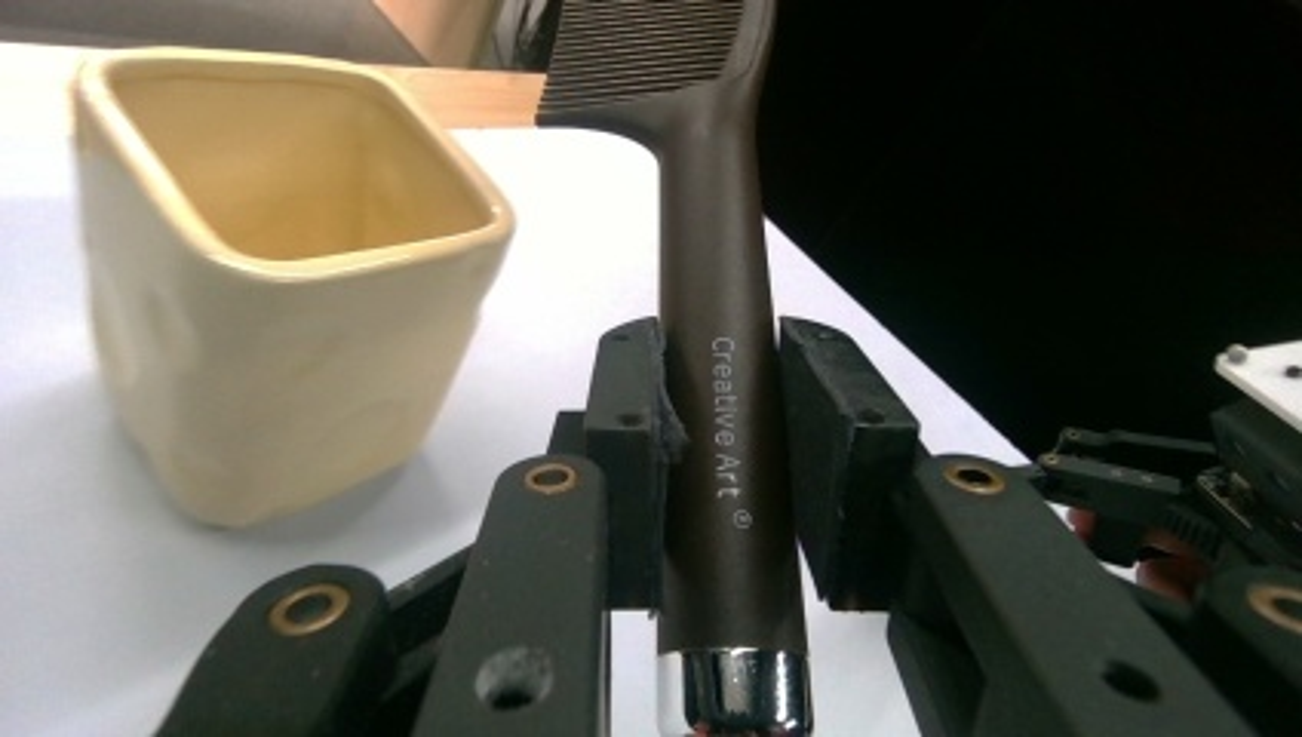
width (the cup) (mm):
112
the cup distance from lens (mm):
133
